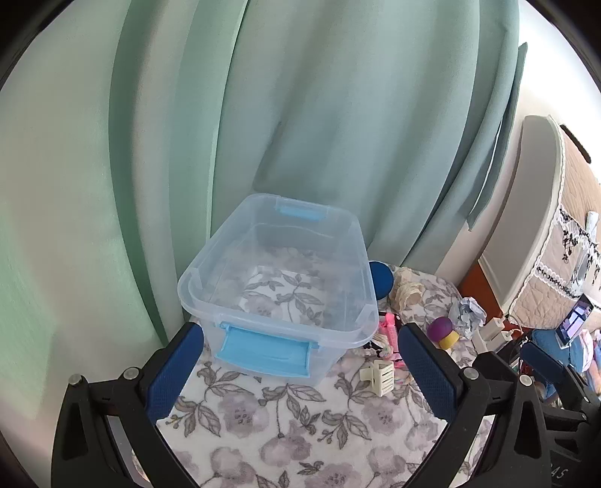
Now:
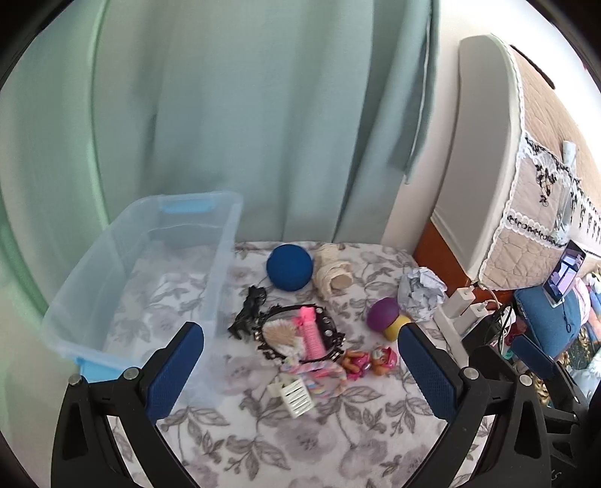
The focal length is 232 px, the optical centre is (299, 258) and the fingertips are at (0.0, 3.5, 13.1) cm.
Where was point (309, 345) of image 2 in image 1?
[391, 342]
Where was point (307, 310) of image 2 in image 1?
[390, 316]
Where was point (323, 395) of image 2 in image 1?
[398, 382]
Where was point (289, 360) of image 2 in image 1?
[387, 348]
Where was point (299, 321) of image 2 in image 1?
[382, 323]
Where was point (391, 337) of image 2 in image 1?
[444, 346]
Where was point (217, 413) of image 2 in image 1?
[315, 390]
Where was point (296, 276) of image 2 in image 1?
[382, 288]
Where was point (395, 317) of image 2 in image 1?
[449, 332]
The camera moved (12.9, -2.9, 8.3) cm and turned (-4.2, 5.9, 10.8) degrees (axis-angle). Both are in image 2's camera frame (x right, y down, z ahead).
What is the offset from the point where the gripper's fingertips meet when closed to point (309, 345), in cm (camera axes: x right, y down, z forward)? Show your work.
Match in image 1: (391, 342)
Lens distortion: too large to triangulate
Depth ≈ 29.9 cm
Right of the camera ≈ 1.3 cm
Down from the camera ≈ 11.9 cm
From the fingertips = (right, down, depth) − fingertips = (1.3, 11.9, 29.9) − (0.0, 3.5, 13.1) = (1.3, 8.4, 16.8) cm
Between the fingers? no
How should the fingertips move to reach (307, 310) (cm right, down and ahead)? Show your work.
Match in image 1: (390, 316)
Lens distortion: too large to triangulate
Depth ≈ 33.4 cm
Right of the camera = (x − centre x) × depth ÷ focal length = (307 − 299) × 33.4 ÷ 232 = 1.2 cm
Down from the camera = (y − centre y) × depth ÷ focal length = (310 − 258) × 33.4 ÷ 232 = 7.5 cm
From the fingertips = (right, down, depth) − fingertips = (1.2, 7.5, 33.4) − (0.0, 3.5, 13.1) = (1.2, 4.0, 20.3) cm
Between the fingers? no
